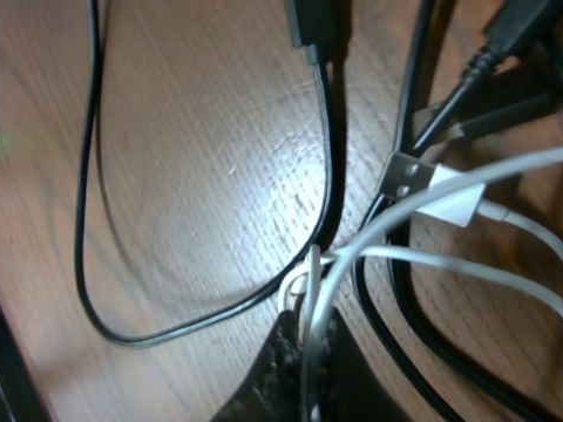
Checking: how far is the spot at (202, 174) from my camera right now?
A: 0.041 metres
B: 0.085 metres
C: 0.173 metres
C
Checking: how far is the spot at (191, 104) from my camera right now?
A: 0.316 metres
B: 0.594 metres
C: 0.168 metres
C
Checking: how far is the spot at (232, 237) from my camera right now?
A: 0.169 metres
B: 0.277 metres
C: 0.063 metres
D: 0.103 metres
A
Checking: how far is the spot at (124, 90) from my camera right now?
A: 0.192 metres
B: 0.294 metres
A
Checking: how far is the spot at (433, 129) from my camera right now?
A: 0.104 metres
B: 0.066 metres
A
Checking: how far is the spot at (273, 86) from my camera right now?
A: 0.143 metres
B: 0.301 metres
A
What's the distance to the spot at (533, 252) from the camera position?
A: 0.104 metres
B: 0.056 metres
A
